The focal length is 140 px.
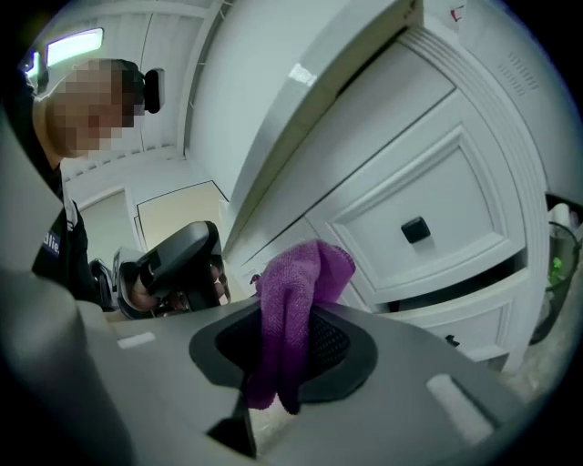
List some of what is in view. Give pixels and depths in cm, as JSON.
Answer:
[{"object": "cloth", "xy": [296, 296], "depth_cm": 8.3}]

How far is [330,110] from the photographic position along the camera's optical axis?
0.502 feet

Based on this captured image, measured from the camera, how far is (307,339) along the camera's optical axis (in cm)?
7.7

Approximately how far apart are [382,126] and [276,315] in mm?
221

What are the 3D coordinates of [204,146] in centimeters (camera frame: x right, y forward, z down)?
(-105.4, 136.4, -103.0)

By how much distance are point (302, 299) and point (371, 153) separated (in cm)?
18.2

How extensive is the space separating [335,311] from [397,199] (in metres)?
0.158

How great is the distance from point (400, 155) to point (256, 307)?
20.9cm

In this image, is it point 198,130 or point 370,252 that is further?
point 198,130

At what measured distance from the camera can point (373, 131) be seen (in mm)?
134

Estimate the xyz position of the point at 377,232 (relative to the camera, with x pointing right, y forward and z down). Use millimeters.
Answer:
(125, 180, 3)

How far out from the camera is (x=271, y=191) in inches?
11.20

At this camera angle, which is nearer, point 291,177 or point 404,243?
point 404,243

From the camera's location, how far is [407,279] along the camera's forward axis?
0.545ft

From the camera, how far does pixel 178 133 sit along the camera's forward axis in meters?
1.404

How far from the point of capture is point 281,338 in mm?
77

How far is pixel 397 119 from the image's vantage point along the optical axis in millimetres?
110

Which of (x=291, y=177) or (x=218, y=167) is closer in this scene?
(x=291, y=177)
